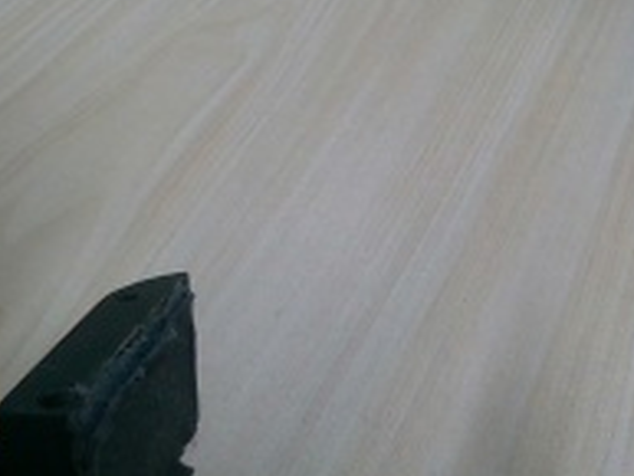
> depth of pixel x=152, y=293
9.5 cm from the camera.
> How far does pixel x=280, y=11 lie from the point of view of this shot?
26.1 cm.
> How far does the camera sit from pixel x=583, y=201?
Around 19.6 cm.
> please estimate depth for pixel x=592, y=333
Maybe 17.0 cm.
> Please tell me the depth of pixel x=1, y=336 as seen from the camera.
About 18.4 cm.
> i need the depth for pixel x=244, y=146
22.0 cm or so.
